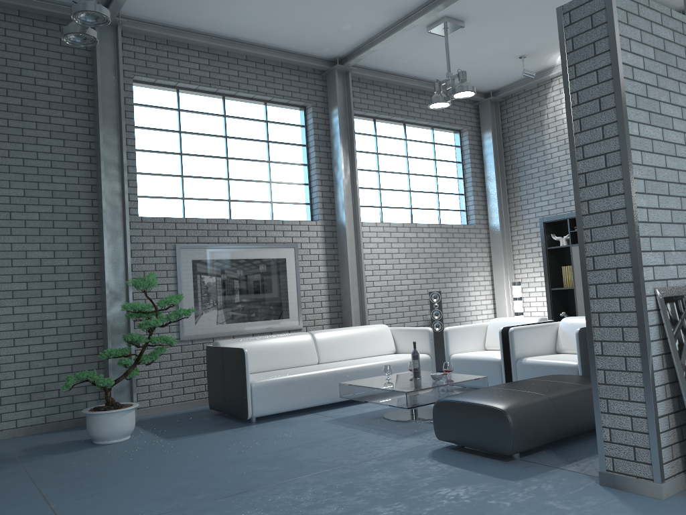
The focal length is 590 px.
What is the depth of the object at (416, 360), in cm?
517.0
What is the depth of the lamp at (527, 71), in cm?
769.2
